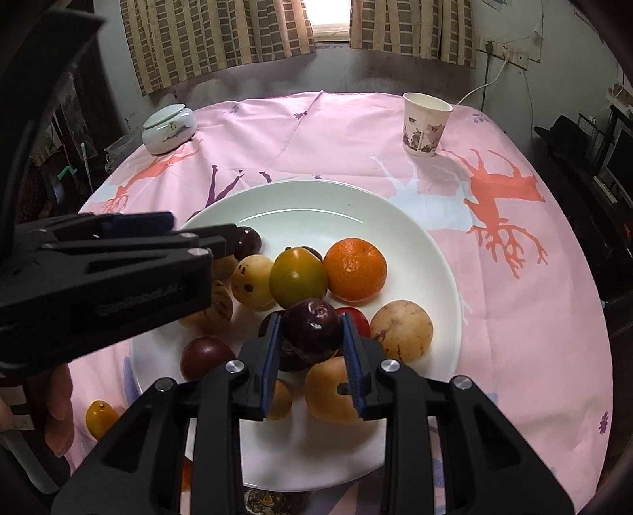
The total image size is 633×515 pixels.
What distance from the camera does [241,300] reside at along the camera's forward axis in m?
0.172

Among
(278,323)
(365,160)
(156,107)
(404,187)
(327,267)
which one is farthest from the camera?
(156,107)

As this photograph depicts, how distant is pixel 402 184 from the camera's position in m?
0.267

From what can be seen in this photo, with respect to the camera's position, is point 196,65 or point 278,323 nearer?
point 278,323

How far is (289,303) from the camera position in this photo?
0.154 m

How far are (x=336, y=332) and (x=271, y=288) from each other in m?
0.068

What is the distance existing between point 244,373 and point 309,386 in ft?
0.231

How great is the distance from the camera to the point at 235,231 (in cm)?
13.2

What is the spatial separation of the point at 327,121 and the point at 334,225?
277mm

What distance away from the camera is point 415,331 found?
13.2 cm

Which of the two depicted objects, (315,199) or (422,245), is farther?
(315,199)

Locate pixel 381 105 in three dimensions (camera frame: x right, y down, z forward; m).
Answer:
(0.142, -0.318, 0.420)

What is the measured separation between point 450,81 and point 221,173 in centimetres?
98.2

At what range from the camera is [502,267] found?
182 mm

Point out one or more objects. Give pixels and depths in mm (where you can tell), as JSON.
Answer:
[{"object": "plate", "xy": [317, 206], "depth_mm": 231}, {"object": "green-yellow fruit", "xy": [298, 276], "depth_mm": 149}, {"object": "small yellow-orange fruit", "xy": [101, 416]}, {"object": "dark purple plum", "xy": [313, 331], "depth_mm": 104}]

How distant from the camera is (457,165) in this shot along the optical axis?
10.95 inches

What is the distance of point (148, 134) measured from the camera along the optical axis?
1.291 ft

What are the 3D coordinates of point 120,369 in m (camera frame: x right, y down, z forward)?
(-0.183, 0.105, 0.159)
